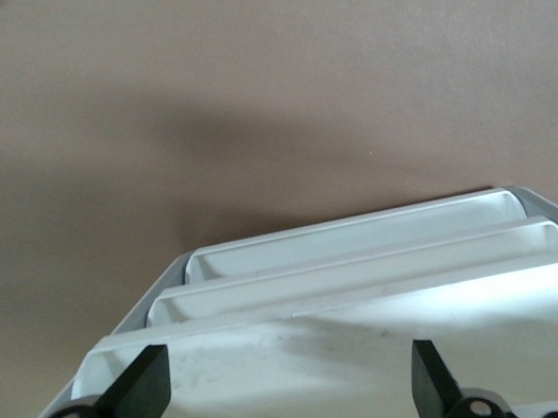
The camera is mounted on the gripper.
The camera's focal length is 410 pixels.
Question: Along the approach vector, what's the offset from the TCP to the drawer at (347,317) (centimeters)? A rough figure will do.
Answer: 2 centimeters

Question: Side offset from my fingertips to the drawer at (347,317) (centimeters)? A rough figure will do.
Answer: 2 centimeters right

